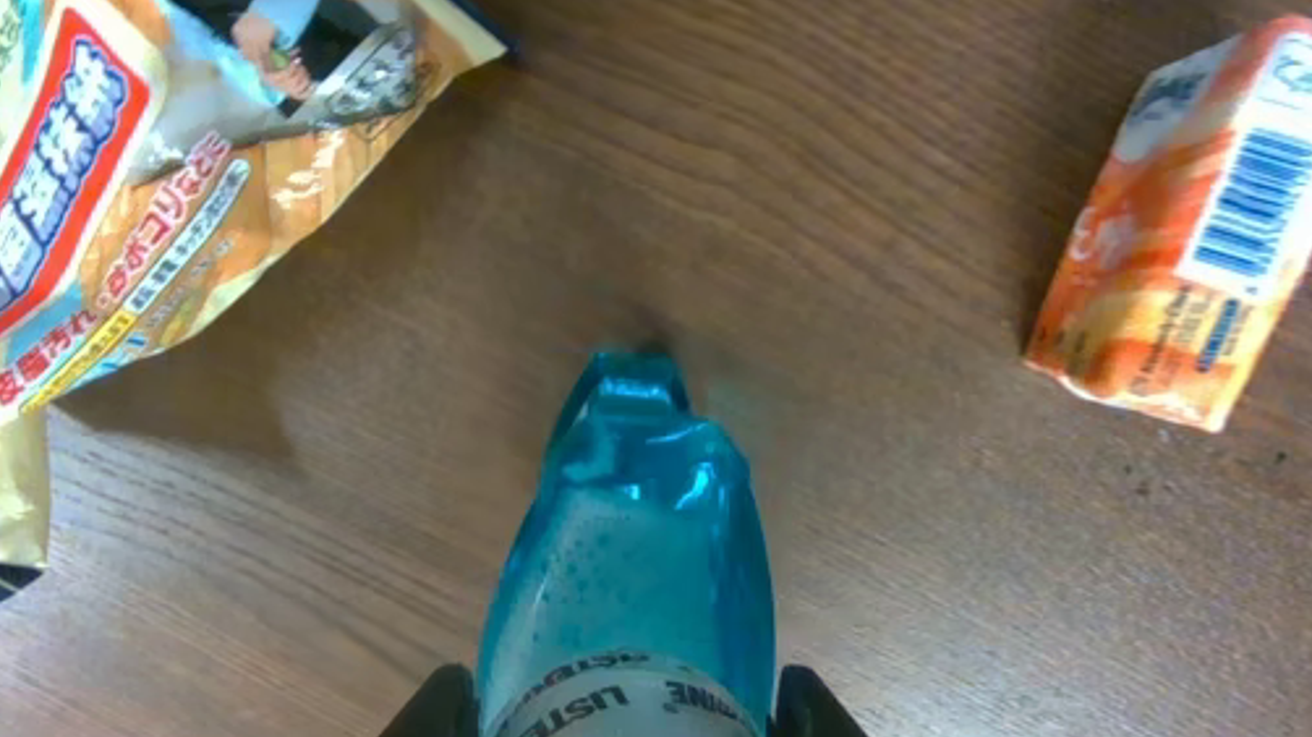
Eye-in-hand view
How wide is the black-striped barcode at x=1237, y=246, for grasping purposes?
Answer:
13 mm
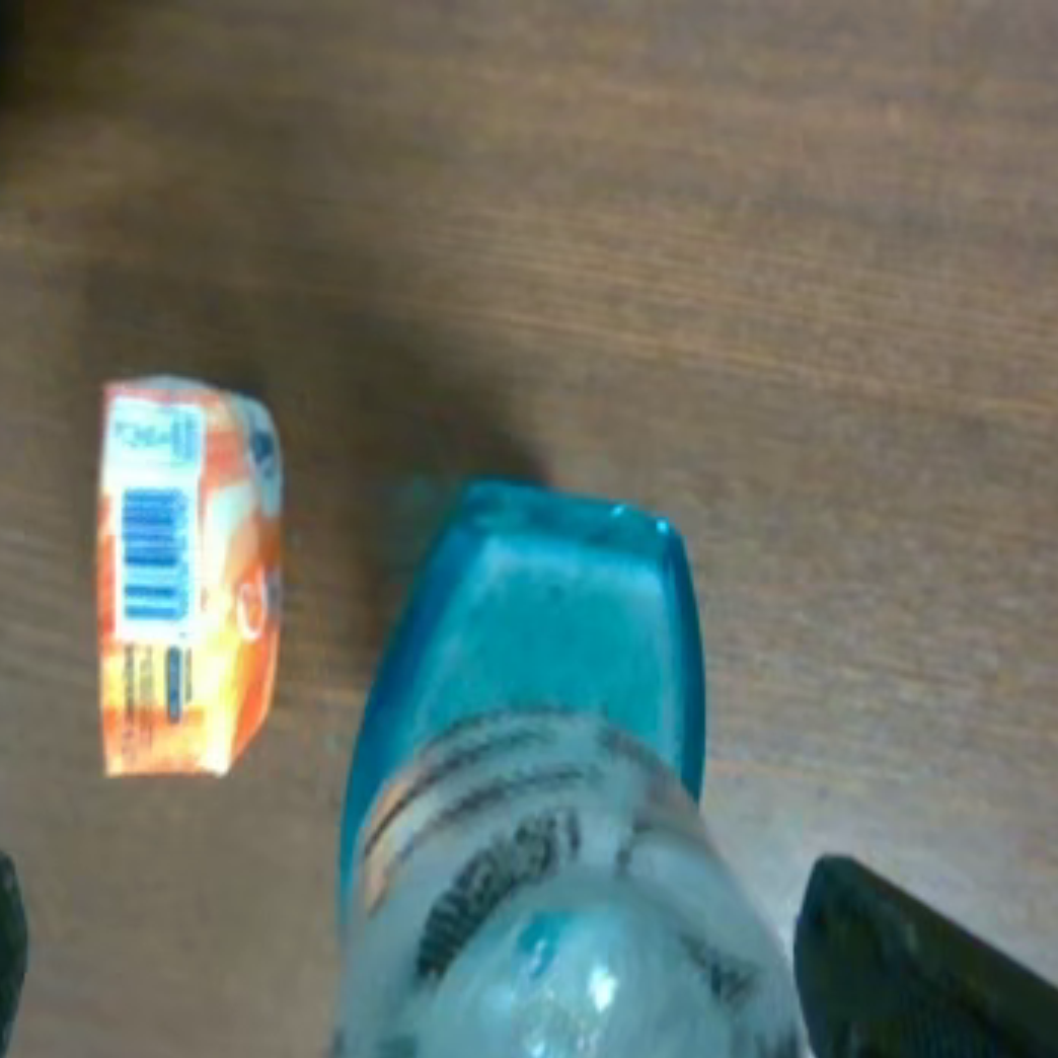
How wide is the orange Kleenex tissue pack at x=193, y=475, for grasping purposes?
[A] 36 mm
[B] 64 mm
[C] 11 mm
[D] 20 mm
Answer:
[A] 36 mm
